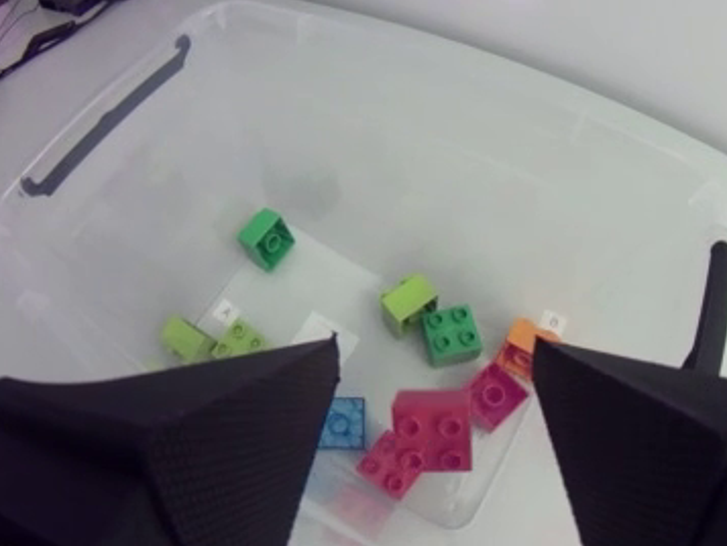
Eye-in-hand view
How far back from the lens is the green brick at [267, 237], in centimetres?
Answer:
32.5 centimetres.
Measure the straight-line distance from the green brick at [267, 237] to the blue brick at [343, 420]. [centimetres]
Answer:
Best guess: 13.8 centimetres.
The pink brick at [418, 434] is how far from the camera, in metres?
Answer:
I'd estimate 0.238 metres.
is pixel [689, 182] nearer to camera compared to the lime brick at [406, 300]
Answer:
Yes.
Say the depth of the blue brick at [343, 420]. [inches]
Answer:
10.4 inches, roughly.
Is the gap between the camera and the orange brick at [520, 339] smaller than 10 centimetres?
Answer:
No.
